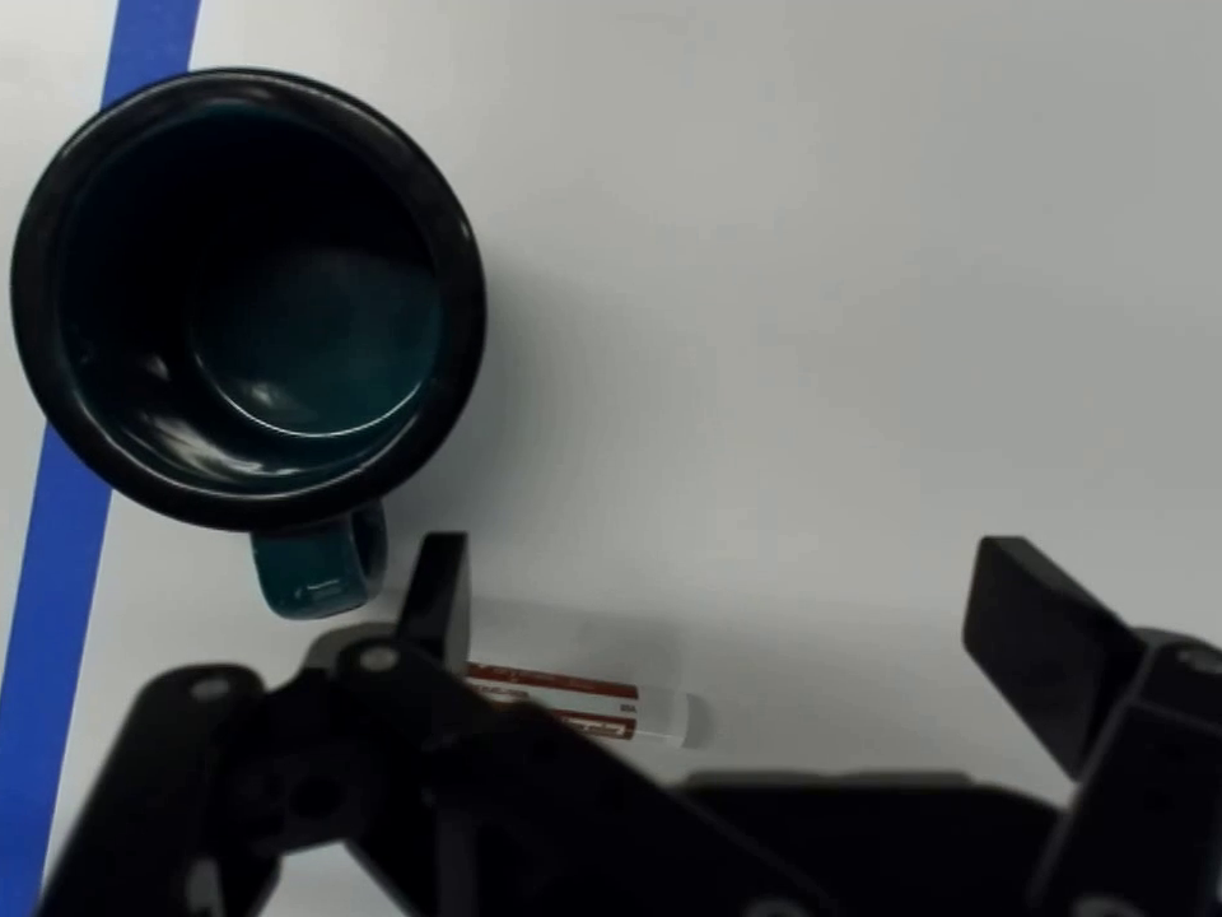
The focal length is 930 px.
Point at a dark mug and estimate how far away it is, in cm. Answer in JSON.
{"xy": [253, 310], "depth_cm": 28.0}
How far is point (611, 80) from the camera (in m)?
0.295
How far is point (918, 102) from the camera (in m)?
0.301
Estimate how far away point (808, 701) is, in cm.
33.0
